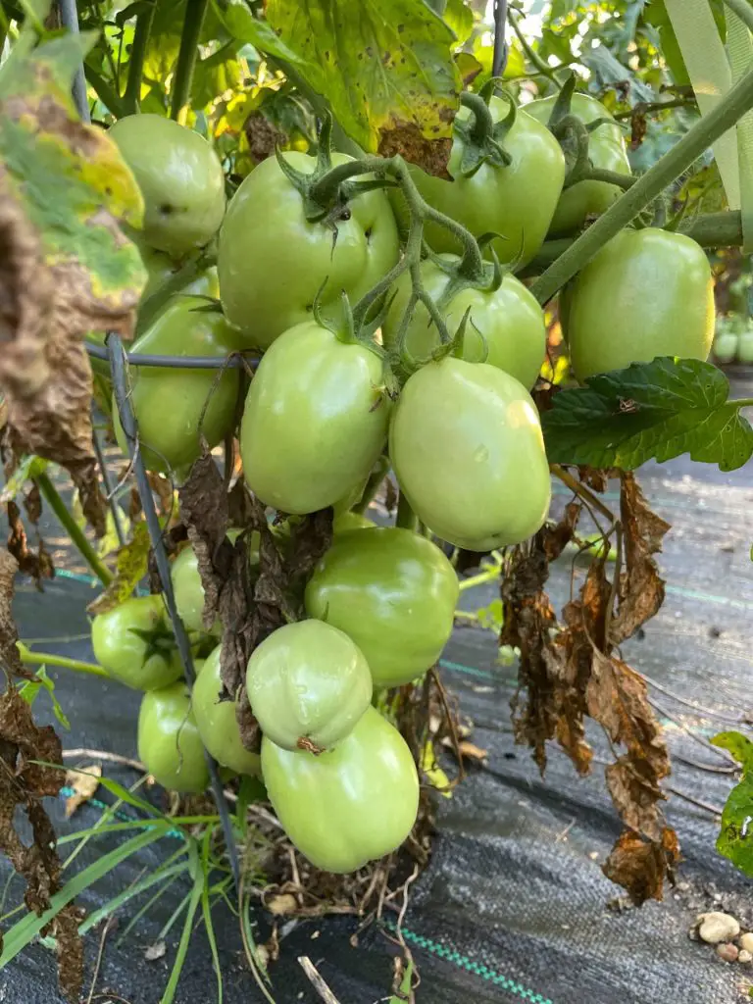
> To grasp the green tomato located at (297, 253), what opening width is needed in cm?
5.8 cm
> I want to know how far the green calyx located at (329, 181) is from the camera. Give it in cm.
31.7 cm
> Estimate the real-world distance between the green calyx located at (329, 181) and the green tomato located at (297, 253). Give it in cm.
2.3 cm
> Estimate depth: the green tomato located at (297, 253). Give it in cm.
32.3 cm
